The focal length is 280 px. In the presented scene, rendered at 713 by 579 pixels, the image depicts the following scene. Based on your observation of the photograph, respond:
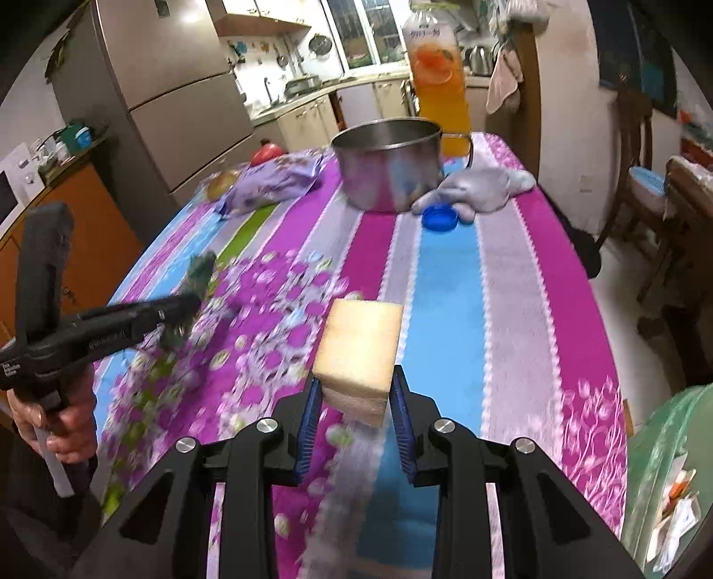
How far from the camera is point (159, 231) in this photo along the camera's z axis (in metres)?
0.870

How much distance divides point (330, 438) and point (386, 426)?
1.52 inches

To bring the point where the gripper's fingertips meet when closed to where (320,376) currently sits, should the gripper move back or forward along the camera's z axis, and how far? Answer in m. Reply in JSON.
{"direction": "back", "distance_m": 0.030}

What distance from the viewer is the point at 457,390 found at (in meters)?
0.168

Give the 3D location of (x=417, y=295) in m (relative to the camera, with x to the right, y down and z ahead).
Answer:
(0.053, -0.007, 0.228)

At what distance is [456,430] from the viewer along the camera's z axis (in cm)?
6.8

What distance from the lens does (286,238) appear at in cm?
33.4

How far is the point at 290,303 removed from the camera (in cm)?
25.7

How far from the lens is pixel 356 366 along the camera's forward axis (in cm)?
9.7

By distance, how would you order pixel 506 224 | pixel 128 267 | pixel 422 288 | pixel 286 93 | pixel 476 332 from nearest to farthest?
pixel 476 332
pixel 422 288
pixel 506 224
pixel 128 267
pixel 286 93

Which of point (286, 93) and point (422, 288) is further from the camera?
point (286, 93)

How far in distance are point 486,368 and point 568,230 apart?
1406 millimetres

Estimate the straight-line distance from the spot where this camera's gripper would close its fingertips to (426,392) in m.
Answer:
0.068

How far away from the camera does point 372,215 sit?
32.3 centimetres

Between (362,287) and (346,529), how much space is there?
197 mm

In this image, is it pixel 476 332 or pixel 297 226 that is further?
pixel 297 226

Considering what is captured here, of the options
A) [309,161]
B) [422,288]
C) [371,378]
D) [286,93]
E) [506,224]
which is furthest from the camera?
[286,93]

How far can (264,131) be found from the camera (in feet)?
4.605

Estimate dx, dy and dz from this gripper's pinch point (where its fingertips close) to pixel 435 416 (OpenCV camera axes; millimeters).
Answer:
(24, -1, -51)

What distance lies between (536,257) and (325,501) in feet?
0.889

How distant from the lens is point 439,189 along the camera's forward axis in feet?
0.919

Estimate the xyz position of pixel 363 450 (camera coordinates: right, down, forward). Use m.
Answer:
(0.005, 0.093, 0.158)

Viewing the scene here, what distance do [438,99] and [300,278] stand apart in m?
0.349

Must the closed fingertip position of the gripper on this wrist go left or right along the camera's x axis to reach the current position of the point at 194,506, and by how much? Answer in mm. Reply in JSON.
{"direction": "left", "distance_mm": 40}

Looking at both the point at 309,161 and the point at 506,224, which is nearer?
the point at 506,224

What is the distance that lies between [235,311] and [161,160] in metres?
0.798

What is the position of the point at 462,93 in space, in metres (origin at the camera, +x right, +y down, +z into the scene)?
(0.168, -0.330, 0.311)
